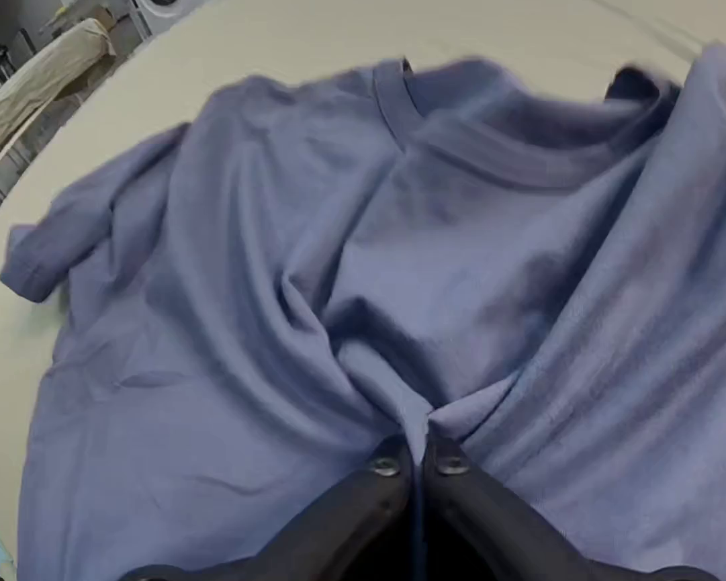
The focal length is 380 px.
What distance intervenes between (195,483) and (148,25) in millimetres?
3184

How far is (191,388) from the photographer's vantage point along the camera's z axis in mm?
147

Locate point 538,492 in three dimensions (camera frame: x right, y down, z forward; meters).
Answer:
(0.051, 0.063, 0.097)

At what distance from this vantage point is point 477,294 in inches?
4.93

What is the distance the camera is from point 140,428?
14.2cm

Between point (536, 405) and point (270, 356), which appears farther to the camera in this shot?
point (270, 356)

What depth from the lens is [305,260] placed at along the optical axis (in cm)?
14.7

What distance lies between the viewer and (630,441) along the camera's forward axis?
0.096 metres

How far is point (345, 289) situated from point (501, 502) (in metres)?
0.088

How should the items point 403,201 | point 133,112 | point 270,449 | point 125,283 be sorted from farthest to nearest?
point 133,112
point 125,283
point 403,201
point 270,449

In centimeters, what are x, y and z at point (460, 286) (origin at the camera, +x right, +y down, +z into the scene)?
(3.4, -0.1, 12.9)

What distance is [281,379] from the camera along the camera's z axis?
135mm

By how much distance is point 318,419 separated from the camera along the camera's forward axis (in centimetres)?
12.8

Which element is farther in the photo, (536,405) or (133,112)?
(133,112)

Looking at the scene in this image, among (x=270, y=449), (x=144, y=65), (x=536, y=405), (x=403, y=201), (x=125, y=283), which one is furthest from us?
(x=144, y=65)

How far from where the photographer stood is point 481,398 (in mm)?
109

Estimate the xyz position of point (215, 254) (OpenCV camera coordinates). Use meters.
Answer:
(-0.065, -0.015, 0.161)

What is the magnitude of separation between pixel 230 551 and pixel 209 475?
3.0cm

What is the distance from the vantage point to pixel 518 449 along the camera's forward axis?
0.336ft

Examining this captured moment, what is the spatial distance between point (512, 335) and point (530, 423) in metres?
0.031

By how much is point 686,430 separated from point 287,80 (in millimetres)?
320

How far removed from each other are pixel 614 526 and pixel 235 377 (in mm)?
142

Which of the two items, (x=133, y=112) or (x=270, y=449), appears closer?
(x=270, y=449)
